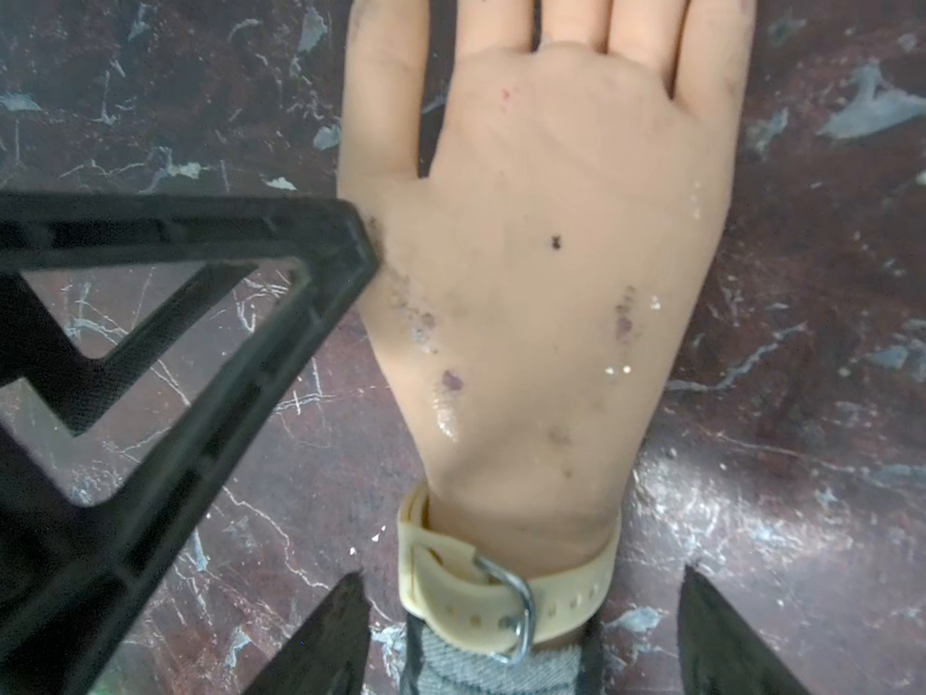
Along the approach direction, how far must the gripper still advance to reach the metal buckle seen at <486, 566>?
Something like 0.006 m.

